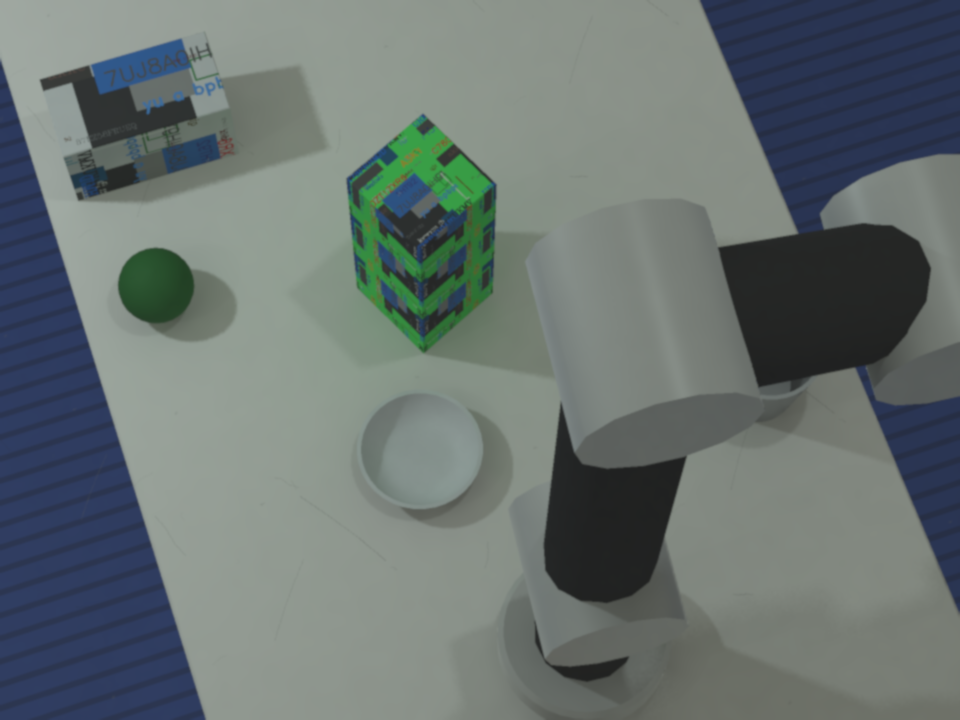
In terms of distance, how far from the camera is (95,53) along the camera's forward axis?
1923 mm

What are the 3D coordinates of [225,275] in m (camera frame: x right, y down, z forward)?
(-0.190, -0.063, 1.860)

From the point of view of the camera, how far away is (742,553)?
5.865ft

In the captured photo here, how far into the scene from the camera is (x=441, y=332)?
72.14 inches

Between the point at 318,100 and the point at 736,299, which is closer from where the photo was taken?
the point at 736,299

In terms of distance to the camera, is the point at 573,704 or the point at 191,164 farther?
the point at 191,164

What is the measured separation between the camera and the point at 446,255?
5.600 ft

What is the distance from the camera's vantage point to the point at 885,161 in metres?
2.602

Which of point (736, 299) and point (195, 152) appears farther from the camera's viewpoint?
point (195, 152)

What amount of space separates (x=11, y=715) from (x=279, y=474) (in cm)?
70.6

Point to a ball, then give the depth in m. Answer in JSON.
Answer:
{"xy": [156, 285], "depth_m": 1.799}

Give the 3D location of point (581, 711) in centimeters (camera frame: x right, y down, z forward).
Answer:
(7.0, 24.1, 171.1)

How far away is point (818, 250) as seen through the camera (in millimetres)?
1226

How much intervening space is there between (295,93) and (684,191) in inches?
12.08

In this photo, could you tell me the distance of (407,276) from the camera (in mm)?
1725

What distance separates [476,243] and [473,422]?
0.461 feet

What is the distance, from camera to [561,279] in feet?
3.861

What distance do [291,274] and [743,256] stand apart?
0.706m
